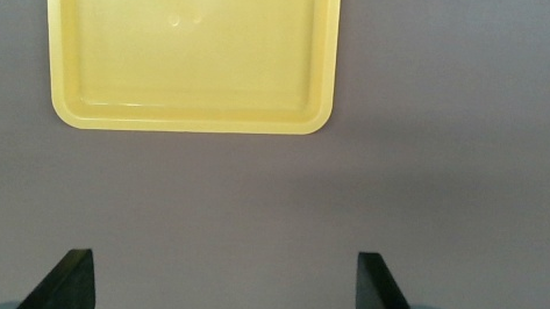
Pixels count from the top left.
What's the planar correction from the current tool axis to the yellow tray at pixel (x=193, y=9)?
[1] left: 6.5 centimeters, then down: 12.1 centimeters [2] left: 6.5 centimeters, then up: 12.1 centimeters [3] right: 6.5 centimeters, then down: 12.1 centimeters [4] right: 6.5 centimeters, then up: 12.1 centimeters
[2]
How far from the camera would you say the yellow tray at pixel (x=193, y=9) is?
[1] 28.2 centimeters [2] 54.1 centimeters
[2]
